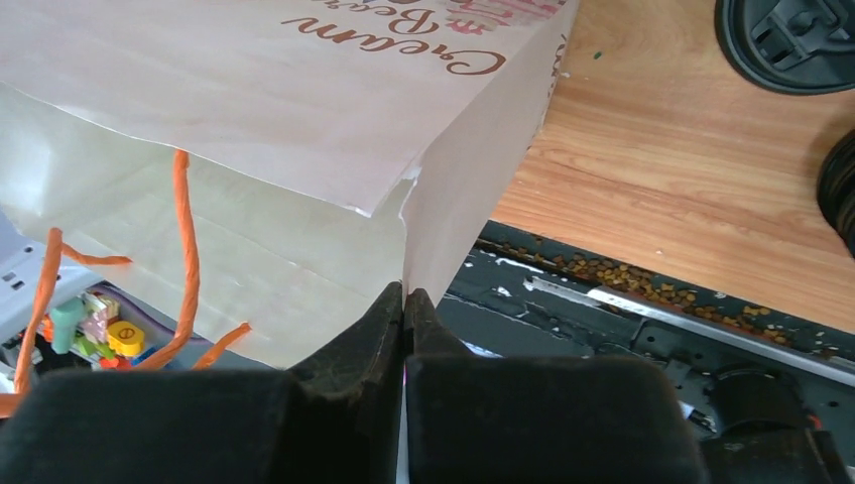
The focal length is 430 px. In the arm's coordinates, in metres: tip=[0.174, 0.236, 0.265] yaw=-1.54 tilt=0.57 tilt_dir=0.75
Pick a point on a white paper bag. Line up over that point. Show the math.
White paper bag: at (351, 110)
Going straight down, the gripper lands at: (429, 263)
Error right in the picture ~ -0.023 m
Error up in the picture ~ 0.058 m
Picture right, in the arm's axes = (cos(yaw), sin(yaw)) = (cos(-1.54), sin(-1.54)) = (0.031, -1.000)
Picture up, in the arm's axes = (-sin(yaw), cos(yaw)) = (1.000, 0.031)
Move = error right * picture right + error up * picture up = -0.023 * (0.031, -1.000) + 0.058 * (1.000, 0.031) = (0.057, 0.025) m
New position = tip + move = (0.174, 0.236) + (0.057, 0.025) = (0.231, 0.261) m
Length of the move = sqrt(0.057**2 + 0.025**2) = 0.062 m
Already lined up (within 0.02 m)? 0.062 >= 0.02, so no
